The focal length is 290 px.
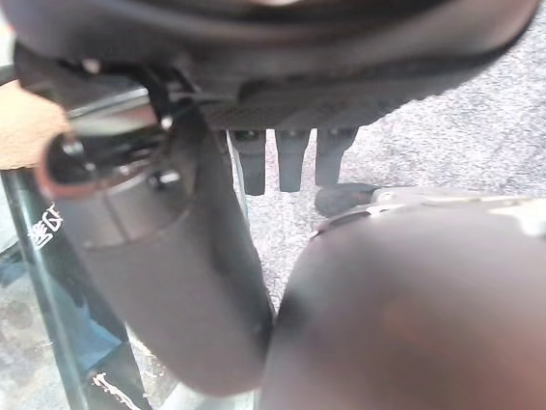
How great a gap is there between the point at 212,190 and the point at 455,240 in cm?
8.4

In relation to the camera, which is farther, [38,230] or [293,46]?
[38,230]

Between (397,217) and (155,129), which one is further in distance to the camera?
(397,217)

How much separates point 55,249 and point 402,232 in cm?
42.8

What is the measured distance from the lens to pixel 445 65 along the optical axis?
58mm

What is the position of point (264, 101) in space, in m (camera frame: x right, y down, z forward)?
(-0.002, -0.023, 0.064)

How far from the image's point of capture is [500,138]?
55.6 centimetres

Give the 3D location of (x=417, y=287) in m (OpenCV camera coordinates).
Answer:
(0.042, 0.024, 0.086)

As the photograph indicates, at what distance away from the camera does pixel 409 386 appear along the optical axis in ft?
0.22

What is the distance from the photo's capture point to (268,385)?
84 millimetres

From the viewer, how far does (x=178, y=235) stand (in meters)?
0.06

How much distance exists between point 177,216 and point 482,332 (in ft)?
0.25

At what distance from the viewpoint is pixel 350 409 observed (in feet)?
0.23

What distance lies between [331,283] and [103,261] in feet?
0.22

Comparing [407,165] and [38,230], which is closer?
[38,230]

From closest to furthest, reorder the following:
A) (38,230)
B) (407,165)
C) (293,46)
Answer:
(293,46)
(38,230)
(407,165)

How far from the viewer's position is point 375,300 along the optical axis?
8.5cm

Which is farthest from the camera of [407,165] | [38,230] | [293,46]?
[407,165]

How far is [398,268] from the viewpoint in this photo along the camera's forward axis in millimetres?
92

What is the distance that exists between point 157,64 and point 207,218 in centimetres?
3.3

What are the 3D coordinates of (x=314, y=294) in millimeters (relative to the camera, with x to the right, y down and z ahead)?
(14, 30, 98)

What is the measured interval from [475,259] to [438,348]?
35 mm

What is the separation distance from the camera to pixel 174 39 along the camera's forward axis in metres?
0.05
